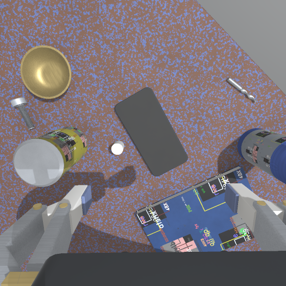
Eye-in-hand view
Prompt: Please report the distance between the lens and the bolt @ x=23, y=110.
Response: 34.7 centimetres

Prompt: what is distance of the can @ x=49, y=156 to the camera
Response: 25.3 centimetres

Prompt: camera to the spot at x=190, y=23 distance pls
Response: 33.0 centimetres

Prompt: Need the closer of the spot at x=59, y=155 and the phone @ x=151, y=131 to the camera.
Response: The spot at x=59, y=155

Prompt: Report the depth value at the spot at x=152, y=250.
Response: 42.5 centimetres

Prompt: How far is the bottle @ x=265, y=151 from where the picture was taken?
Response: 29.1 centimetres

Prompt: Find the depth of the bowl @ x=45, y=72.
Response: 34.3 centimetres

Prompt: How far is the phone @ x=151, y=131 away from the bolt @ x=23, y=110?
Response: 22.8 centimetres

